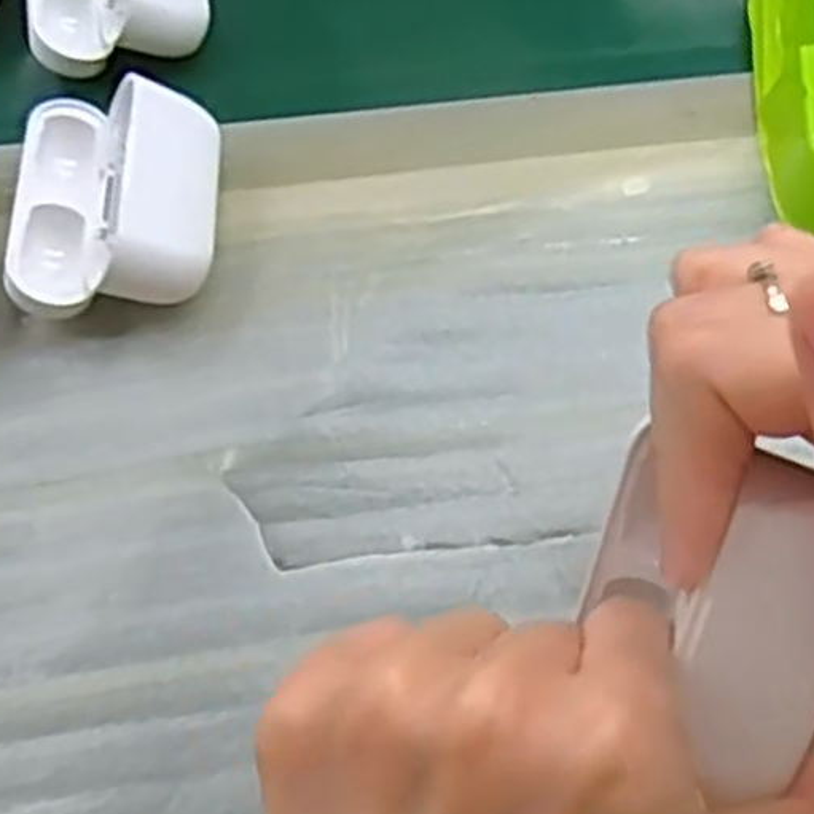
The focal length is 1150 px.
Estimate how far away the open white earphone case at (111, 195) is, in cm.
30.8
